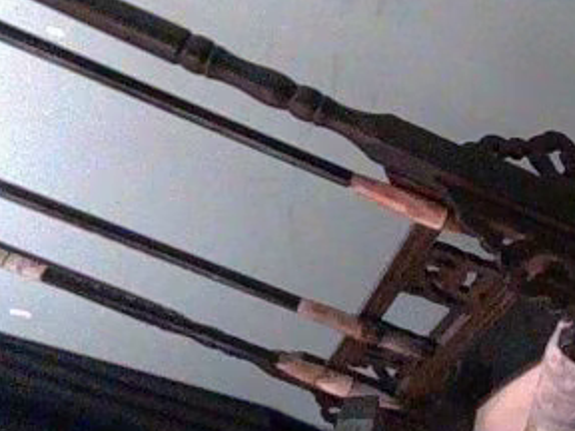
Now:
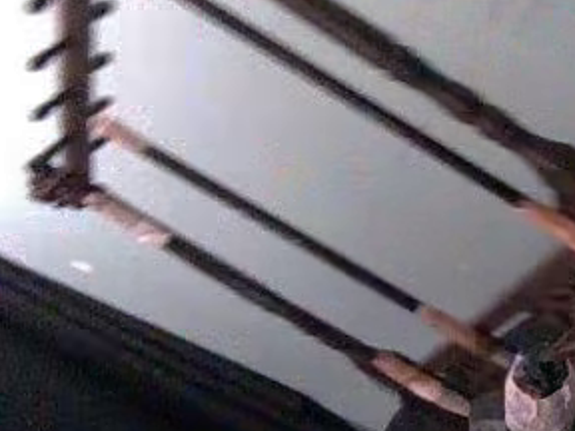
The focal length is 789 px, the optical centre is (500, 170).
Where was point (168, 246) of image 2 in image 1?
[45, 278]
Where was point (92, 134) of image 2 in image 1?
out of view
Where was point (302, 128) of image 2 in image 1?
[195, 140]
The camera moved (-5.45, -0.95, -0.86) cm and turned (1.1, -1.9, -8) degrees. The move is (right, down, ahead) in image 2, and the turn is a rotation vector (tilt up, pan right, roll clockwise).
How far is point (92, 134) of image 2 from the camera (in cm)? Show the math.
Same point in image 1: out of view, so can't triangulate
Estimated depth ≈ 42.0 cm
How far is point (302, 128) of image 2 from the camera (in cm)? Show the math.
Same point in image 1: (195, 140)
Lens distortion: small
Without the rotation = (195, 140) rotated by (-1.1, 1.9, 8) degrees = (231, 116)
Shift in x = 231 − 302 = -71 px
Pixels from centre = 231 − 500 = -269 px
Depth = (focal length × move right − pixels from centre × move ahead) / shift = (789 × (-5.45) − (-269) × (-0.86)) / (-71) = (-4300.05 − 231.34) / (-71) = -4531.39 / (-71) = 63.8 cm
